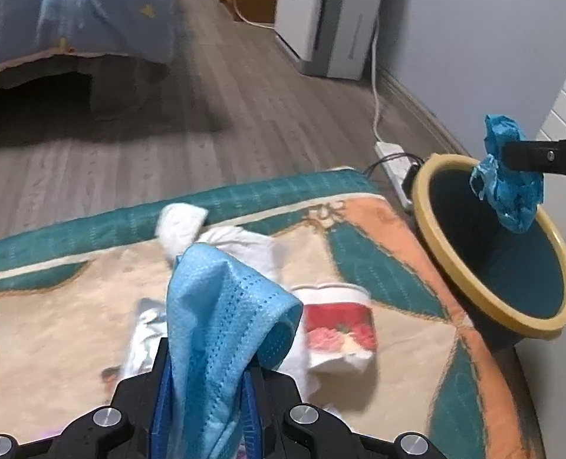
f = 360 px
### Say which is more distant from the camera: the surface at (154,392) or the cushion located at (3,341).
the cushion located at (3,341)

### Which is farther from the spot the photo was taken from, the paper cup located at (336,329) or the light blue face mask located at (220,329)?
the paper cup

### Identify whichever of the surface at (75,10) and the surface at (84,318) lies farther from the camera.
the surface at (75,10)

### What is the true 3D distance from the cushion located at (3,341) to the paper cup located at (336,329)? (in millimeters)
~256 mm

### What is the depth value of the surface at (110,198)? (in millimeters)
~639 mm

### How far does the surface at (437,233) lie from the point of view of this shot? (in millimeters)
~335 mm

